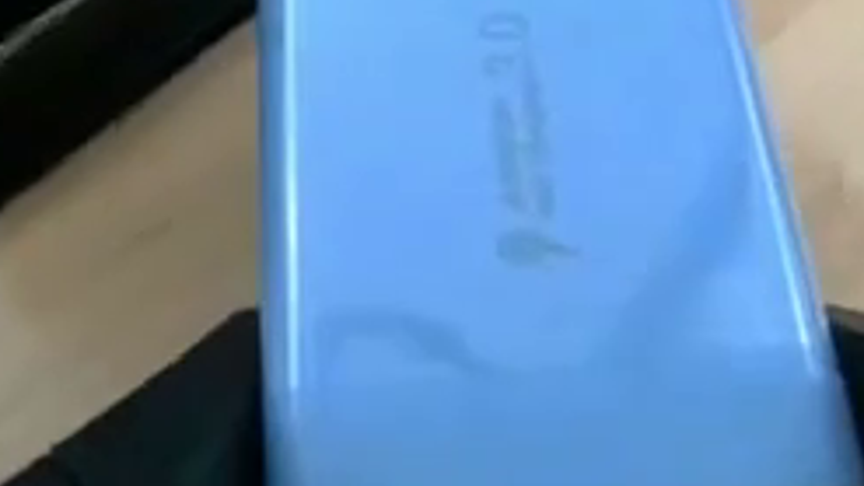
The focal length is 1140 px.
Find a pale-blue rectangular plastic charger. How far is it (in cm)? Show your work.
Pixel: (540, 225)
Edges: (263, 354), (826, 331)
Apparent span = sqrt((826 - 263)^2 + (354 - 331)^2) = 563 px
Actual span ≈ 4.4 cm
Depth = focal length * actual span / apparent span = 1140 * 4.4 / 563 = 8.9 cm
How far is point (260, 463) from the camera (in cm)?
8.8
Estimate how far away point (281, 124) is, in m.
0.10
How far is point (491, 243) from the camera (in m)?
0.09
